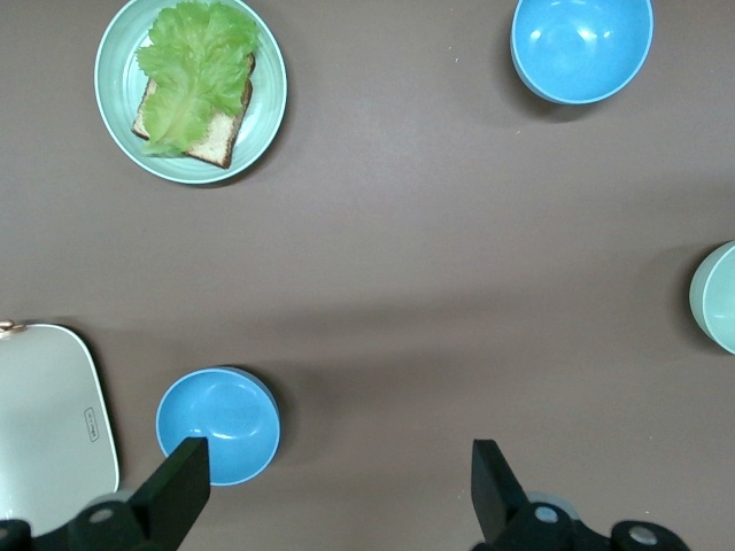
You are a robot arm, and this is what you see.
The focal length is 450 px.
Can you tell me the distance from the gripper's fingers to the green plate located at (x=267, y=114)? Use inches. Distance is 16.1 inches.
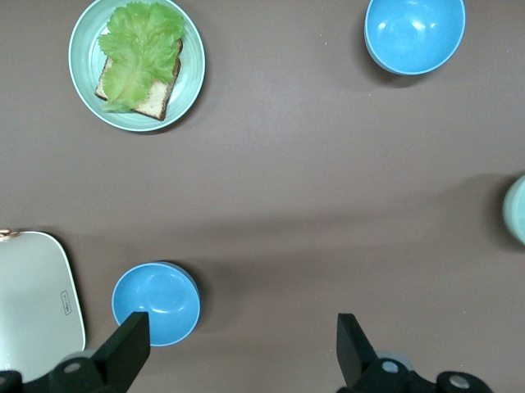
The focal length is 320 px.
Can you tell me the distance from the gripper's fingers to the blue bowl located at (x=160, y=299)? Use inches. Distance is 16.2 inches.
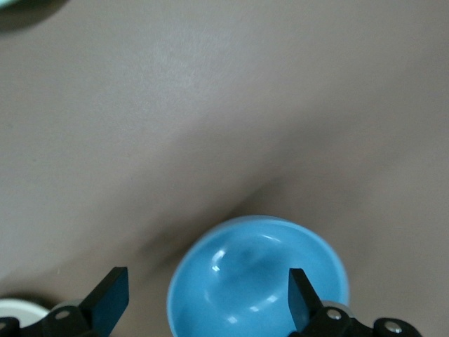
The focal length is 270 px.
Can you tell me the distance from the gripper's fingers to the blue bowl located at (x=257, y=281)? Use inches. Distance is 3.9 inches.
